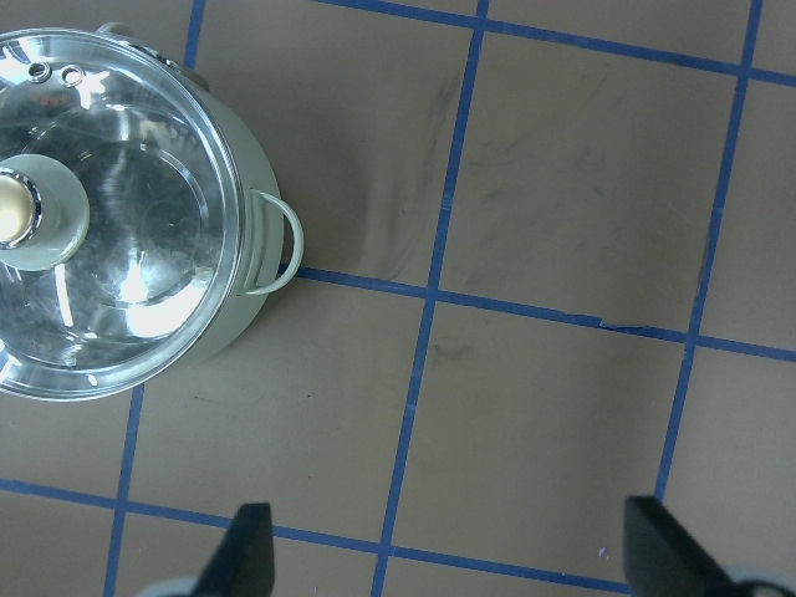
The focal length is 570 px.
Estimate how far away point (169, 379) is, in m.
0.514
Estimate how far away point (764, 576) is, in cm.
52.6
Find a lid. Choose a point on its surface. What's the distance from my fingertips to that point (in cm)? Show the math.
Where the fingertips would meet: at (444, 510), depth ≈ 16.0 cm
Lid: at (137, 248), depth ≈ 38.3 cm
Ahead = object depth - fingertip depth = 38.3 - 16.0 = 22.3 cm
Right of the fingertips ≈ -19.0 cm
Down from the fingertips ≈ -9.1 cm
Total distance = sqrt(ahead^2 + right^2 + down^2) = sqrt(22.3^2 + (-19.0)^2 + (-9.1)^2) = 30.7 cm
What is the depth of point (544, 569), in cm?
52.5
